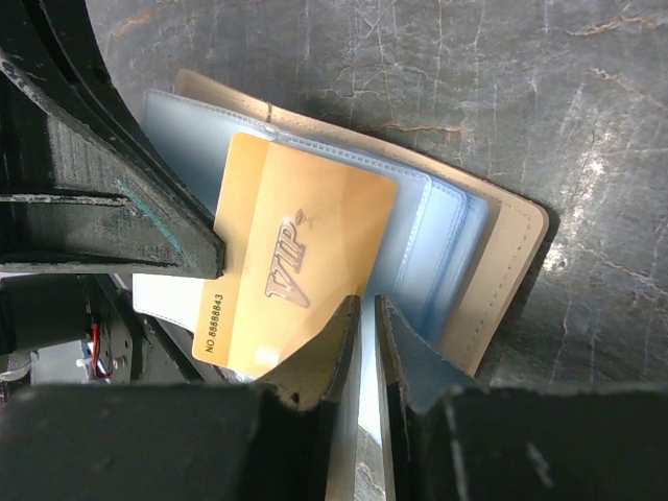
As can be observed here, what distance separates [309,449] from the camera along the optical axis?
50 millimetres

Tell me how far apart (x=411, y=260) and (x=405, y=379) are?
6.3 cm

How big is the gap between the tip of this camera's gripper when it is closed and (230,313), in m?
0.05

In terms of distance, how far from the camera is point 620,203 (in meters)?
0.10

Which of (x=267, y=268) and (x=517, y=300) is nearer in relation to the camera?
(x=517, y=300)

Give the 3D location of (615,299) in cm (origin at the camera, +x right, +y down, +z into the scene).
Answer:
(6.8, 1.2, 10.3)

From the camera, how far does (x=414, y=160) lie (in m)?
0.14

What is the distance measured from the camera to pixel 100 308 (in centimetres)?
39.1

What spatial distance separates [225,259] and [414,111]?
79 mm

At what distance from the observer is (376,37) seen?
0.495 feet

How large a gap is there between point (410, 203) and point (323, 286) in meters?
0.04

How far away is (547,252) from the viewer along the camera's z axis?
115mm

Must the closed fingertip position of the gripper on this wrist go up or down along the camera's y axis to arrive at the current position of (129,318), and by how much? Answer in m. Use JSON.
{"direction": "down", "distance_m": 0.035}

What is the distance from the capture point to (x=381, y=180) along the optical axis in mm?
138

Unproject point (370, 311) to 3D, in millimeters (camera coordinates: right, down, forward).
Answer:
(12, 20, 146)

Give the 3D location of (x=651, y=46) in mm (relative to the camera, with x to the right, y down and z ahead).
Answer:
(70, -45, 92)

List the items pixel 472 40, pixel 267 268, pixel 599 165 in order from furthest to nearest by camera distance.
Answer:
pixel 267 268 > pixel 472 40 > pixel 599 165

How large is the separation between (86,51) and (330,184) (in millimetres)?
99

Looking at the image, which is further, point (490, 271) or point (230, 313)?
point (230, 313)

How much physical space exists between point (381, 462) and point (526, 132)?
0.13 m

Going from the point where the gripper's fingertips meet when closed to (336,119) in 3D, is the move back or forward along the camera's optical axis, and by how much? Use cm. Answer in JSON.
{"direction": "forward", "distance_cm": 2.1}

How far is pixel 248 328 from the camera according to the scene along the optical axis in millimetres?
160

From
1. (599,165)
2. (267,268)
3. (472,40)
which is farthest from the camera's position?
(267,268)

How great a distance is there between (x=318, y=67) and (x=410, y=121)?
51mm

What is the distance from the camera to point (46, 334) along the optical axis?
373 mm

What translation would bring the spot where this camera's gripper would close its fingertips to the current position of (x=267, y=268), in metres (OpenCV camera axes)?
(-0.034, -0.012, 0.004)

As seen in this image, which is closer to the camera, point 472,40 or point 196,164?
point 472,40
